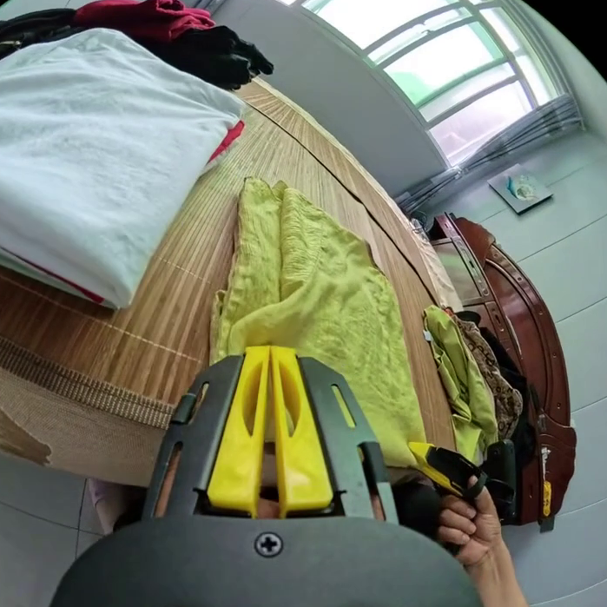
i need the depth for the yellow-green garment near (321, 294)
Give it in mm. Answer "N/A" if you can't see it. Approx. 265 mm
